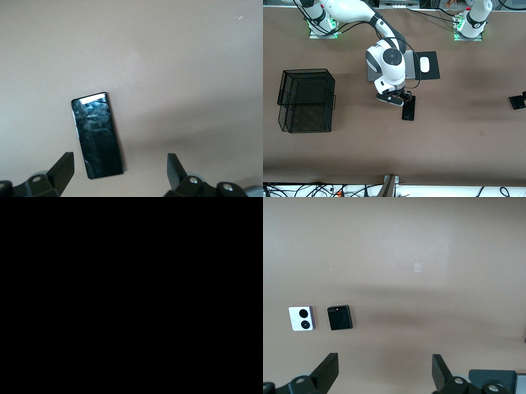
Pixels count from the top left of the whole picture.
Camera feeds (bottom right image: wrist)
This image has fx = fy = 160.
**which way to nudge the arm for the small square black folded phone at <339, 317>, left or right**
left

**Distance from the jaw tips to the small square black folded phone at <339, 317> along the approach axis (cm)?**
37cm

